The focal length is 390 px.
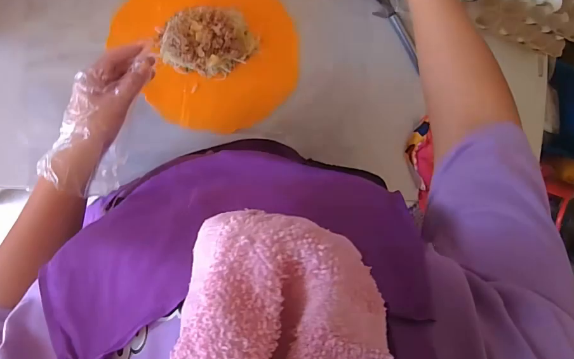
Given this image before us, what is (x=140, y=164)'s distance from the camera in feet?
1.632

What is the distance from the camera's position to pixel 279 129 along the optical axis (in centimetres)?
54.5

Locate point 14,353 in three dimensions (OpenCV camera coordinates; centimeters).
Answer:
(-14.3, 9.7, 15.8)

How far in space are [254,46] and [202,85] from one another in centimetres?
8.8

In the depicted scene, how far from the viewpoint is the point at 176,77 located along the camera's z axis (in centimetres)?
48.8

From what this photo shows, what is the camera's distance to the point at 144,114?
486 mm

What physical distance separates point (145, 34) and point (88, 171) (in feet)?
0.739

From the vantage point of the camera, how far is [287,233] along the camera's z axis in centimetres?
12.5

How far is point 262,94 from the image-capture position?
1.733ft

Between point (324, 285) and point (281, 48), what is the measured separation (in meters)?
0.454

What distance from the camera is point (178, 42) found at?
1.490ft

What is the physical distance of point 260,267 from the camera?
0.119 meters

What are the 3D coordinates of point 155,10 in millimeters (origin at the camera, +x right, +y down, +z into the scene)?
(-166, -229, 464)

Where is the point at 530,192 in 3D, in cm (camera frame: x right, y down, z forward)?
(18.8, 0.8, 25.4)

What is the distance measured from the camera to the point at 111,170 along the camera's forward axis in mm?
396
